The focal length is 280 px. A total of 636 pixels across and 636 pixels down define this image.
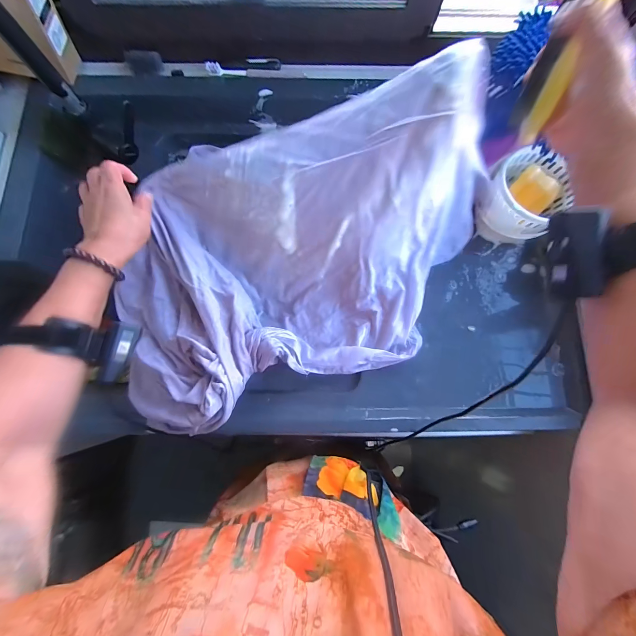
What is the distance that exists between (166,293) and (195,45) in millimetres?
476

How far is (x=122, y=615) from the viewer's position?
194 mm

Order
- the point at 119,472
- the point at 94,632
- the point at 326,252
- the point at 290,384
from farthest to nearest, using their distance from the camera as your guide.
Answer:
1. the point at 119,472
2. the point at 290,384
3. the point at 326,252
4. the point at 94,632

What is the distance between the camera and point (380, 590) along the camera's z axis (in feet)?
0.70

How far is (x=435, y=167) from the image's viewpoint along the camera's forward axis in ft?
1.27

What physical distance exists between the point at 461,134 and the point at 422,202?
97mm

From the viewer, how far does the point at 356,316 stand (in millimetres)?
480

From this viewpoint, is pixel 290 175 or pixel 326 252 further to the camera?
pixel 326 252

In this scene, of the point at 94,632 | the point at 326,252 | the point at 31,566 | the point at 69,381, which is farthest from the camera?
the point at 326,252

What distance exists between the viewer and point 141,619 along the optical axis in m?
0.18

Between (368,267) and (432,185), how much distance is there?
14.3 centimetres

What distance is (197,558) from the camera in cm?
22.1

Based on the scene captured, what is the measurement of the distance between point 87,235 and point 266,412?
0.34 metres

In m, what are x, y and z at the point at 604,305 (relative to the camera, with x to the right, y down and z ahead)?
(0.230, -0.010, 0.226)

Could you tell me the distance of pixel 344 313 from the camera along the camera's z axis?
0.48 meters

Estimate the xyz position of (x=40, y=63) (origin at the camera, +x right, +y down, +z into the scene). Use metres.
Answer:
(-0.369, -0.339, 0.375)

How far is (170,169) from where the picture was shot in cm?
38.4

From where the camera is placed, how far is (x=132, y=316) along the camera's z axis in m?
0.43

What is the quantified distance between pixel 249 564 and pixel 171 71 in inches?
29.03

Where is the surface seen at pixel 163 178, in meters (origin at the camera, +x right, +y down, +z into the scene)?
(-0.216, -0.195, 0.393)

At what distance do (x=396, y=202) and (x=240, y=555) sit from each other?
426mm

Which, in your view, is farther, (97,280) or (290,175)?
(290,175)

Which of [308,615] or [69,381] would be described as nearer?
[308,615]
